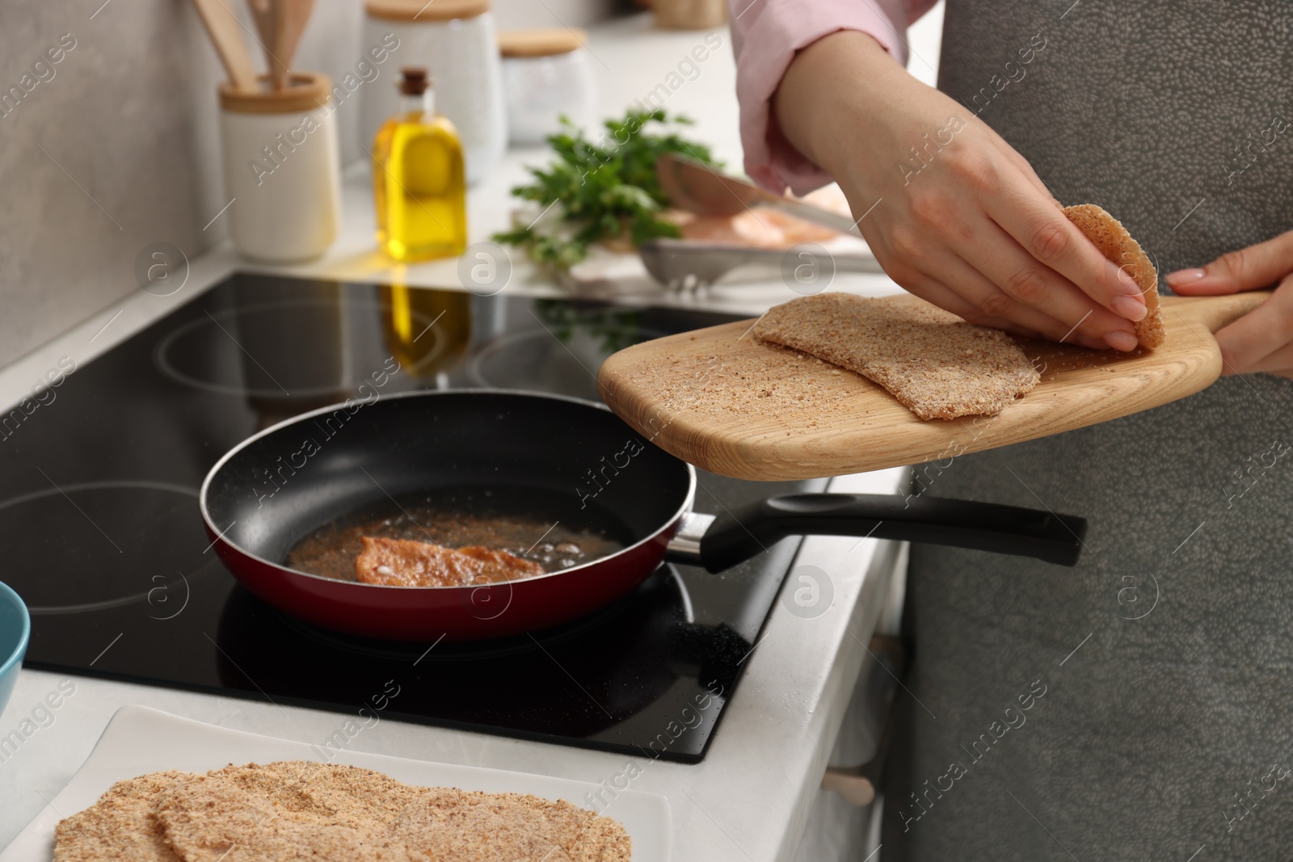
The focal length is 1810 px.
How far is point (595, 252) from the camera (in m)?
1.289
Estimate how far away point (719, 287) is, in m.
1.270
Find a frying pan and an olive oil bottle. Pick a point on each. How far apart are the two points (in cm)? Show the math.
Frying pan: pixel (549, 460), depth ~ 100.5 cm
Olive oil bottle: pixel (419, 177), depth ~ 127.8 cm
Offset across the image ~ 22.3 cm
Depth offset = 127.8 - 100.5 = 27.3 cm
Straight-line distance = sqrt(offset across the image**2 + depth offset**2) = sqrt(22.3**2 + 27.3**2) = 35.3 cm
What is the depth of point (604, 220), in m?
1.289
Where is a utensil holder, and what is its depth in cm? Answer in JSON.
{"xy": [282, 168], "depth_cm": 124.1}
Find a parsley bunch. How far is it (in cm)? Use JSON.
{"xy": [603, 187], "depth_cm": 130.1}
